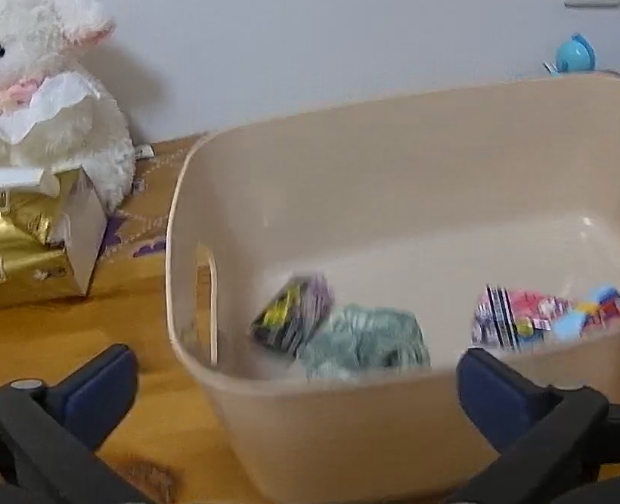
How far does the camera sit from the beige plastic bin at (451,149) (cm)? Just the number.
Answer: 35.8
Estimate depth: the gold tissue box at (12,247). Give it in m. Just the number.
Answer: 0.384
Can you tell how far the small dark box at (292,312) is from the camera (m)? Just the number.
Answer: 0.336
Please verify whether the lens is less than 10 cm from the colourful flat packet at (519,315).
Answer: no
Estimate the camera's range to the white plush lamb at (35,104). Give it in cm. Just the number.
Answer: 41.6
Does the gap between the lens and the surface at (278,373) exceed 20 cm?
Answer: yes
